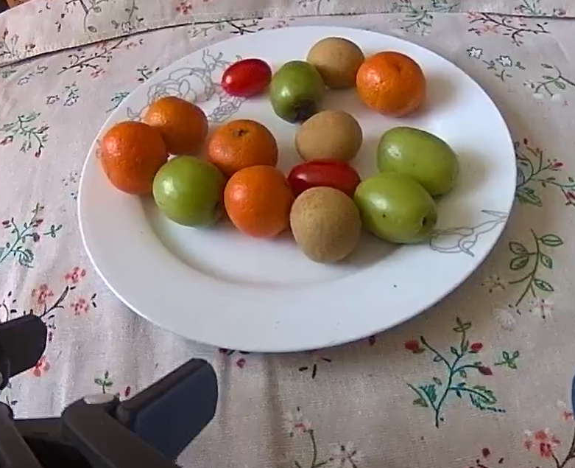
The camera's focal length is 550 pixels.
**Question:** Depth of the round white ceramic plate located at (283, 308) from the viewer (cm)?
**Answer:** 20.3

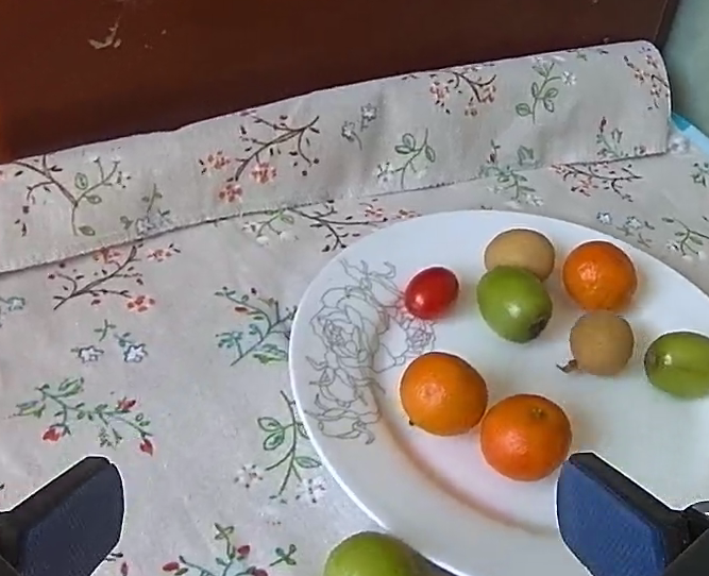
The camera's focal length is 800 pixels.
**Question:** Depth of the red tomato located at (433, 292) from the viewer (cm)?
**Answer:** 31.8

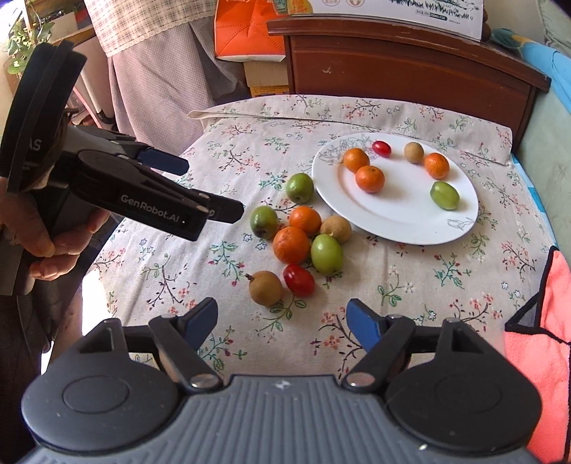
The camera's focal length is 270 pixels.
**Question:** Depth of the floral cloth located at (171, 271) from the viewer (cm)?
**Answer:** 24.4

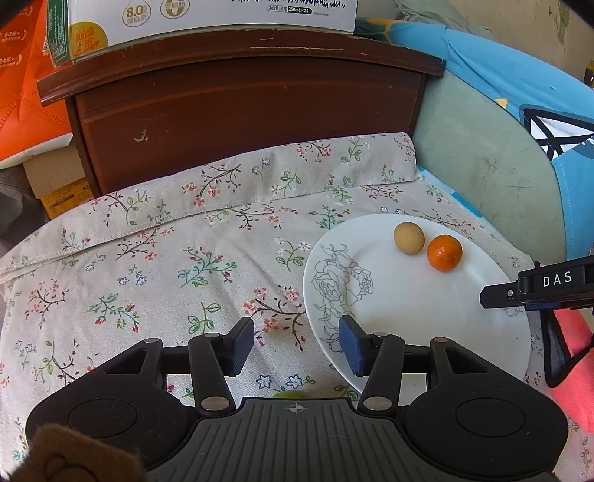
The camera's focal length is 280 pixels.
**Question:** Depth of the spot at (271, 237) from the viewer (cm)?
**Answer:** 24.3

